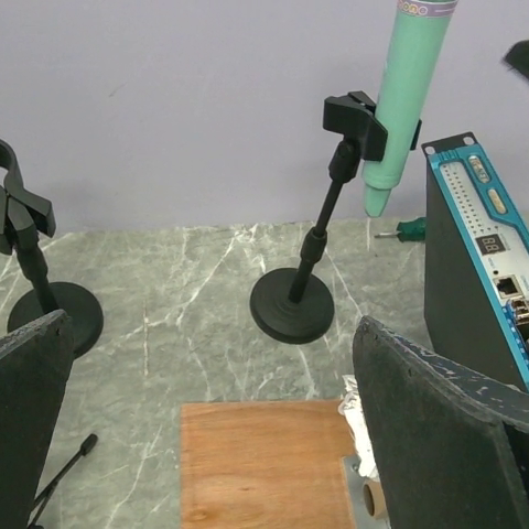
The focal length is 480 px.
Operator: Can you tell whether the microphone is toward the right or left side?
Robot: right
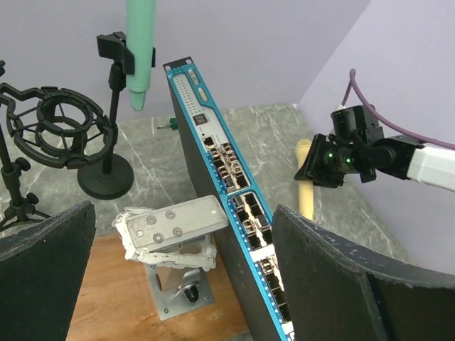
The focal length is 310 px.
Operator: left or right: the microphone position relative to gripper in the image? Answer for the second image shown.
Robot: left
